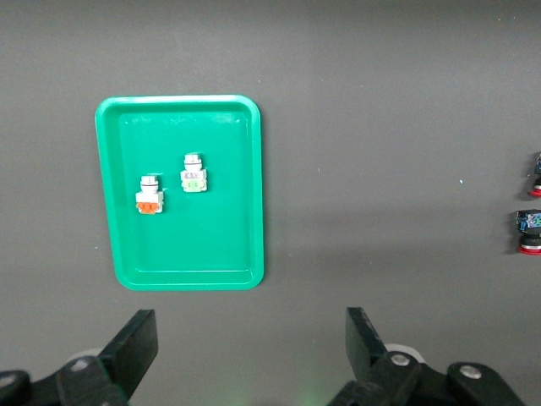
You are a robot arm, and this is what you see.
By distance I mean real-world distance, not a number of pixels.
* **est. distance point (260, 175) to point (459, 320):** 475 mm
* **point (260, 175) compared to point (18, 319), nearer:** Point (260, 175)
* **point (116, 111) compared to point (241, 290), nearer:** Point (116, 111)
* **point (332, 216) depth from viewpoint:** 582 mm
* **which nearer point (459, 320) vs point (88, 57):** Point (88, 57)
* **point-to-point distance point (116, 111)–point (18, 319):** 457 mm
